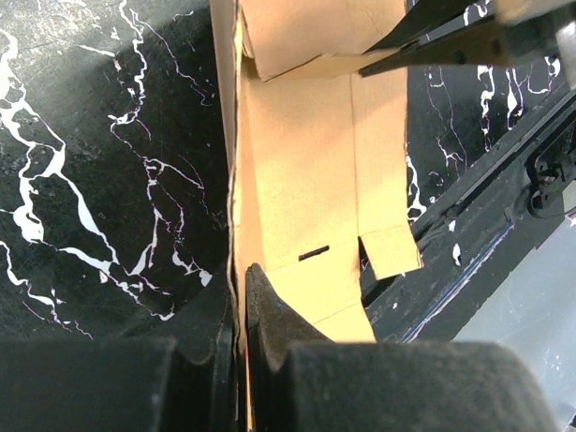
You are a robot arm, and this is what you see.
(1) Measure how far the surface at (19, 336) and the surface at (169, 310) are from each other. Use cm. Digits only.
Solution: 8.5
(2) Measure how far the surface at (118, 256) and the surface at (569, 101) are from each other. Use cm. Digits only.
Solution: 50.5
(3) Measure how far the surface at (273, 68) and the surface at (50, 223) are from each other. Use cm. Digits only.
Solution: 15.7
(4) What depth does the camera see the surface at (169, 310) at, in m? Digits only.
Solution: 0.253
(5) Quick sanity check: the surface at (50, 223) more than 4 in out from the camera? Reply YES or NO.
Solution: YES.
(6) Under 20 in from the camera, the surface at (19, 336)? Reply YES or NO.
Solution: YES.
